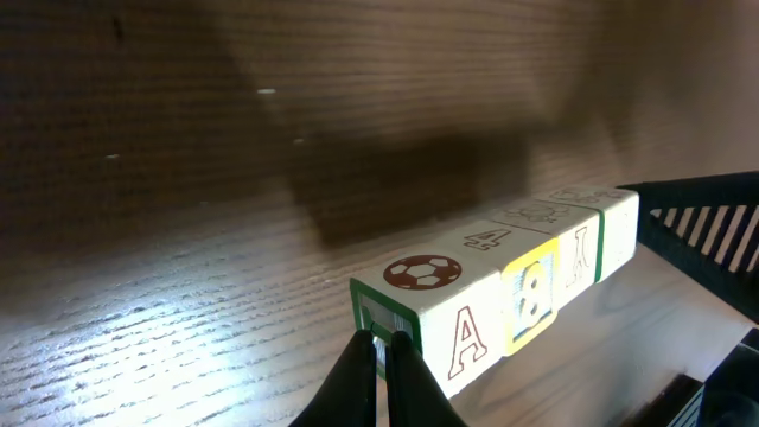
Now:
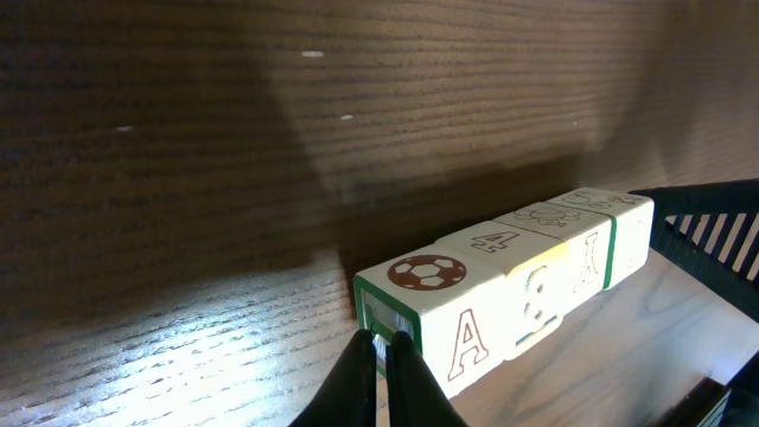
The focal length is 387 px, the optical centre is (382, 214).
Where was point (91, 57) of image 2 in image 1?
[86, 104]
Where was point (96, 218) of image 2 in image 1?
[90, 230]
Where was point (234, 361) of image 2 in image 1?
[208, 350]
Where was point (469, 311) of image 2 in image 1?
moved
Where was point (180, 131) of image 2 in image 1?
[158, 158]
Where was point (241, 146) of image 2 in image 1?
[208, 168]
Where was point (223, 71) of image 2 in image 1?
[191, 110]
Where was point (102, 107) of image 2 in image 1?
[95, 141]
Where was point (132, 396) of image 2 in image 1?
[120, 381]
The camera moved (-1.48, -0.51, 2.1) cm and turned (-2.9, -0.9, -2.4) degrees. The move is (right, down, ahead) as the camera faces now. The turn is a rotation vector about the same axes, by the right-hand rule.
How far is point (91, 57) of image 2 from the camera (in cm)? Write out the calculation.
Match in image 1: (86, 104)
Lens distortion: small
Without the rotation = (86, 104) rotated by (2.9, 0.9, 2.4) degrees = (96, 72)
Shift in y = 72 - 57 = 15 px
Pixels from centre = 72 - 214 = -142 px
Depth = (focal length * move down - pixels from centre * move ahead) / shift = (387 * (-0.51) - (-142) * 2.1) / 15 = (-197.37 - (-298.2)) / 15 = 100.83 / 15 = 6.7 cm
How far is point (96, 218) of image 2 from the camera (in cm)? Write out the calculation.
Match in image 1: (90, 230)
Lens distortion: small
Without the rotation = (90, 230) rotated by (2.9, 0.9, 2.4) degrees = (99, 198)
Shift in y = 198 - 218 = -20 px
Pixels from centre = 198 - 214 = -16 px
Depth = (focal length * move down - pixels from centre * move ahead) / shift = (387 * (-0.51) - (-16) * 2.1) / (-20) = (-197.37 - (-33.6)) / (-20) = -163.77 / (-20) = 8.2 cm
